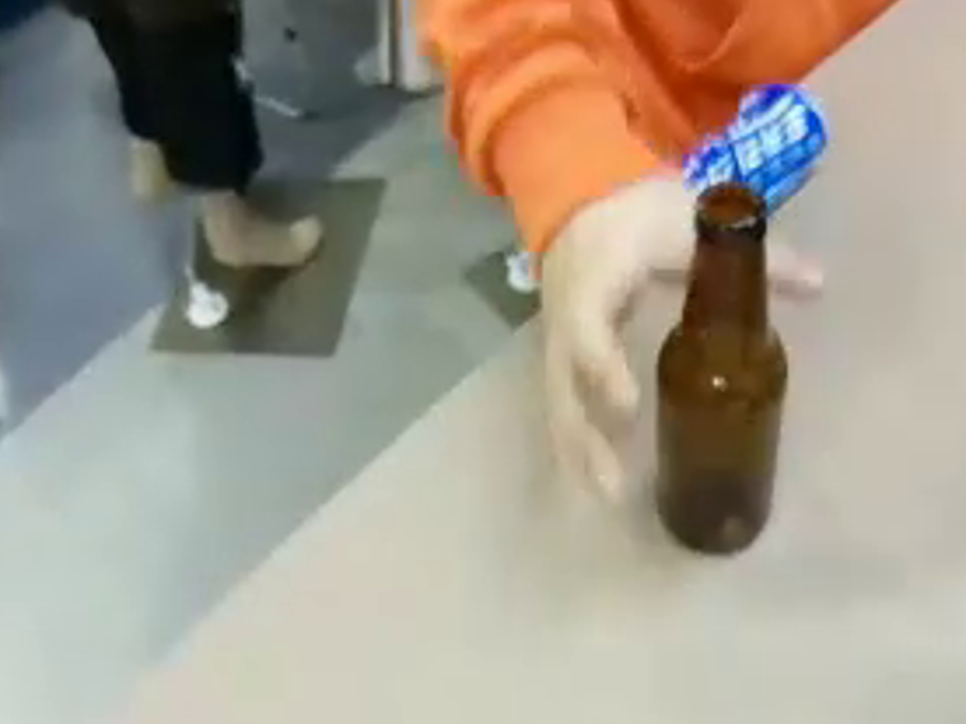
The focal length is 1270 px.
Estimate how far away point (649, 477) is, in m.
0.606
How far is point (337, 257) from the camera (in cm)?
192.1
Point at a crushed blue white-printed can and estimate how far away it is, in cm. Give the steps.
Pixel: (768, 148)
Opposite edges: (733, 124), (795, 186)
Size in the image = sqrt((795 - 733)^2 + (186 - 124)^2) = 88 px
Actual size: about 4.9 cm
Distance from the camera = focal length * actual size / size in the image = 1270 * 4.9 / 88 = 70.7 cm
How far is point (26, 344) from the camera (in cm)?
187.4
